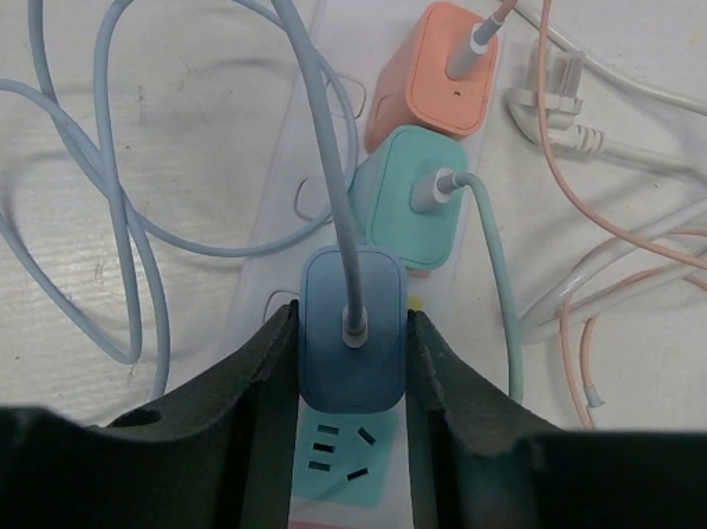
Can you see whether the white power strip at pixel <301, 190> or the orange plug at pixel <444, 83> is farther from the camera?
(a) the white power strip
(b) the orange plug
a
Can you see whether the blue plug at pixel <351, 344> or the green plug at pixel <405, 207> is farther from the camera?
(a) the blue plug
(b) the green plug
b
Can you see whether pixel <65, 85> or pixel <551, 348> is farther from the camera?
(a) pixel <551, 348>
(b) pixel <65, 85>
a
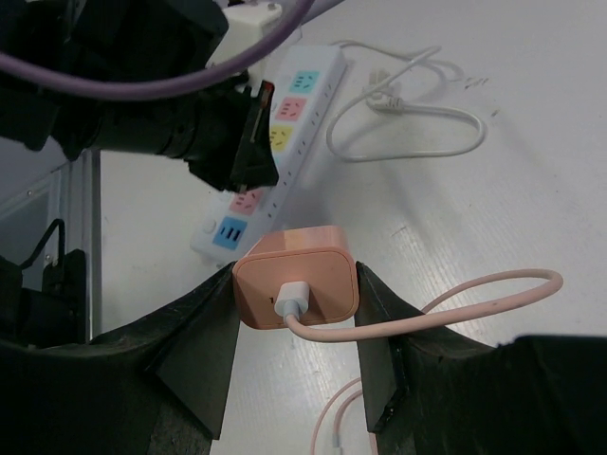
Can you see whether the plug at pixel <313, 270> or the strip at pixel <285, 114> is farther from the camera?
(a) the strip
(b) the plug
a
Can you see whether pixel <359, 272> or pixel <27, 69> is farther from the camera?
(a) pixel <27, 69>
(b) pixel <359, 272>
a
Can you see whether pixel <582, 42> or pixel <567, 332> is farther from the camera?
(a) pixel <582, 42>
(b) pixel <567, 332>
a
